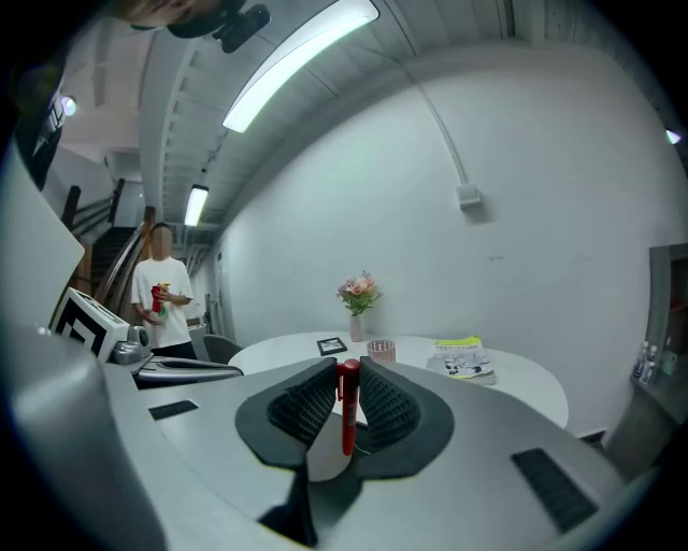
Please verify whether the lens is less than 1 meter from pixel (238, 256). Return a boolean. False
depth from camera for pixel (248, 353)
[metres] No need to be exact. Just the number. 0.7
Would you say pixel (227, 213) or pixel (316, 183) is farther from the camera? pixel (227, 213)
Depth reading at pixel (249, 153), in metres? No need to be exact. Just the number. 1.5
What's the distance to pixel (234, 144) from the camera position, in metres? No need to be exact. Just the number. 1.3
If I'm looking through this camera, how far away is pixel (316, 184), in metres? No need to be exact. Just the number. 1.1
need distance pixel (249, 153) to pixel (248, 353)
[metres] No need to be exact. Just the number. 2.2
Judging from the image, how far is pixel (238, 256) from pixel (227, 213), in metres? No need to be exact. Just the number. 1.2
